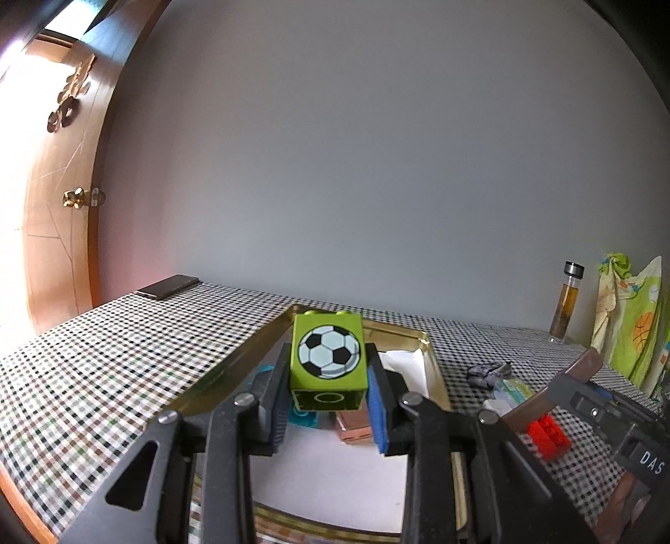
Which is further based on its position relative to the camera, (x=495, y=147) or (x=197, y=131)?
(x=197, y=131)

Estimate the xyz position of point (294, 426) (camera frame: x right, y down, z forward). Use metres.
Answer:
(-0.028, 0.121, 0.194)

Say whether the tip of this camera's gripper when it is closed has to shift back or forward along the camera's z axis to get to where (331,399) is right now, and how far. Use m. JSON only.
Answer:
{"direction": "back", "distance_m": 0.026}

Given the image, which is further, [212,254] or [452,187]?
[212,254]

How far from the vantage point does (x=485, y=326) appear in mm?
540

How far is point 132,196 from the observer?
570 mm

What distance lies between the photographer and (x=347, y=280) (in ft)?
1.874

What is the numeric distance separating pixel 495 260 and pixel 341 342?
58.6 centimetres

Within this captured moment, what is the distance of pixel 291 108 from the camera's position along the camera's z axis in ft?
1.611

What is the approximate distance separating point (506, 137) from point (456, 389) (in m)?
0.607

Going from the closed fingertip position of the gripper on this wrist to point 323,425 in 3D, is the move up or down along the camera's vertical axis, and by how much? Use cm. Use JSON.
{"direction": "down", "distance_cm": 8.8}

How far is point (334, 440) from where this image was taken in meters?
0.186

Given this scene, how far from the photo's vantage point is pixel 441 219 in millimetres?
520

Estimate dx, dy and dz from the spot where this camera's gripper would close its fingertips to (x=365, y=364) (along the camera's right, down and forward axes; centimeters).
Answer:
(1.6, -0.2, -2.9)

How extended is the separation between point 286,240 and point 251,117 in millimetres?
326

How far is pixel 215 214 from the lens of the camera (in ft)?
1.853

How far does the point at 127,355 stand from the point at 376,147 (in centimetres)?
58.9

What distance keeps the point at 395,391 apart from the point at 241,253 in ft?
1.832

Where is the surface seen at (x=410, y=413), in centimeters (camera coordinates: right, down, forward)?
(2.6, 4.1, 7.1)

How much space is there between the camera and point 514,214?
49.4cm

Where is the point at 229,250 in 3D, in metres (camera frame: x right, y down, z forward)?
(-0.237, -0.086, 0.581)

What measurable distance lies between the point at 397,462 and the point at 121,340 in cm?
35.8

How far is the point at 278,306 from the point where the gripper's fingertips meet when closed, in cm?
38.4

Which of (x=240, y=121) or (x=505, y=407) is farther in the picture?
(x=240, y=121)

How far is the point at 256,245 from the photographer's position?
573 millimetres
